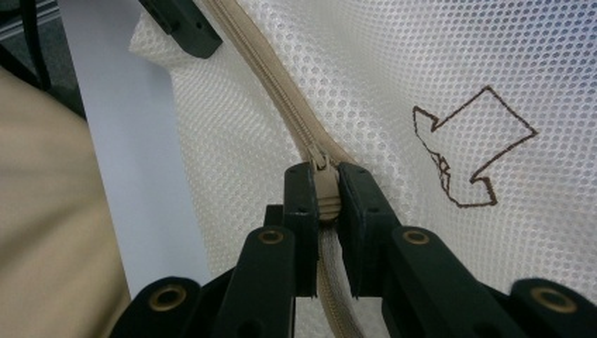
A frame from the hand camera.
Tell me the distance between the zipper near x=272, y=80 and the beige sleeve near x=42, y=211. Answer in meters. About 0.199m.
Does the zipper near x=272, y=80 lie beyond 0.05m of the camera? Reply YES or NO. YES.
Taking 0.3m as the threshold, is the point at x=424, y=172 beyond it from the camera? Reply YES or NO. NO.
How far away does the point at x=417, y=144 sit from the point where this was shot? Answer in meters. About 0.147m.
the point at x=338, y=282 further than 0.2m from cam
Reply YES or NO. NO.
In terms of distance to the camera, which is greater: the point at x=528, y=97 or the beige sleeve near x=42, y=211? The beige sleeve near x=42, y=211.
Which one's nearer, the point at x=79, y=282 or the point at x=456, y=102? The point at x=456, y=102.
